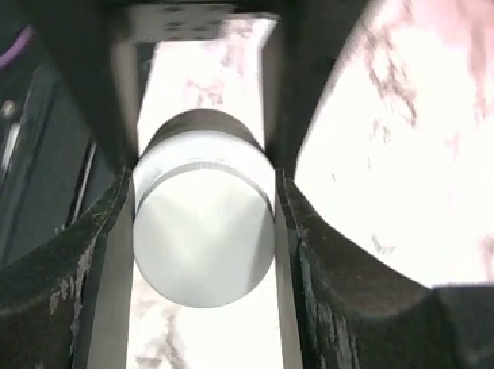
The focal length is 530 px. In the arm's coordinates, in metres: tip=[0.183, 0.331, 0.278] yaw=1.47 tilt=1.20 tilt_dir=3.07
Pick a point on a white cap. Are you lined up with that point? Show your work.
White cap: at (203, 239)
Going straight down, the gripper lands at: (208, 191)
Gap right in the picture ≈ -0.001 m
Gap up in the picture ≈ -0.014 m
Picture right, in the arm's axes = (cos(yaw), sin(yaw)) = (cos(1.47), sin(1.47)) = (0.101, 0.995)
Picture up, in the arm's axes = (-sin(yaw), cos(yaw)) = (-0.995, 0.101)
Move = gap right × picture right + gap up × picture up = -0.001 × (0.101, 0.995) + (-0.014) × (-0.995, 0.101) = (0.014, -0.002) m
Goal = tip + move = (0.183, 0.331) + (0.014, -0.002) = (0.197, 0.329) m
Distance to move = √(0.014² + (-0.002)²) = 0.014 m
Lined up (within 0.02 m)? 0.014 < 0.02, so yes
